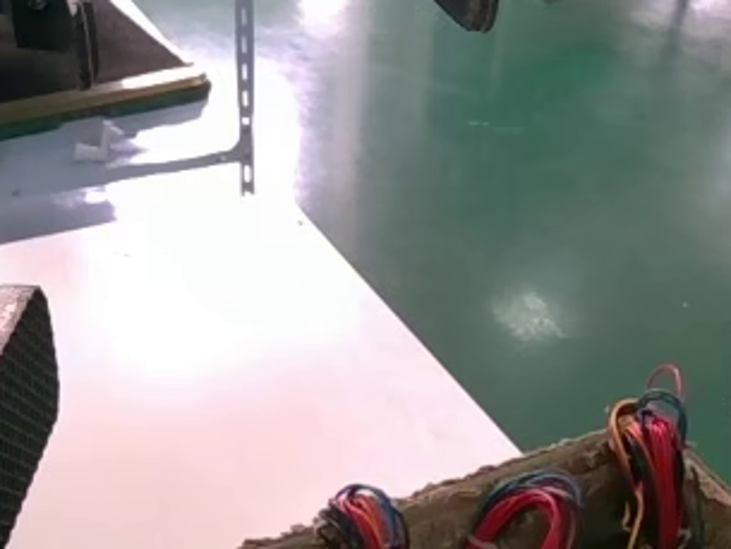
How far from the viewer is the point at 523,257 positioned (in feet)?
6.379

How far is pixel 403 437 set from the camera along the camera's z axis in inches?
31.63

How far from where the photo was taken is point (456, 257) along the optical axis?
6.378 ft

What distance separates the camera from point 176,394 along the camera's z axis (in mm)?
839

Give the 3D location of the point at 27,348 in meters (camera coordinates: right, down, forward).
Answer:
(-0.044, 0.010, 0.133)

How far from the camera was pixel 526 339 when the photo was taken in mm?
1758

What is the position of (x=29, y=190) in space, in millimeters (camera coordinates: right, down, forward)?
(-561, -140, 1720)

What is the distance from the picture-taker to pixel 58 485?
75.9cm

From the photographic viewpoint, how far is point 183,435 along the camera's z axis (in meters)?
0.803

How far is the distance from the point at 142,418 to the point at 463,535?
1.399 feet

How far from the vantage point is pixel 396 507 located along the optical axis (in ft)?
1.433

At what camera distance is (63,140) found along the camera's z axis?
5.697 feet

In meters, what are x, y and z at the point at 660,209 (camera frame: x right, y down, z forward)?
(0.578, -0.128, 2.082)
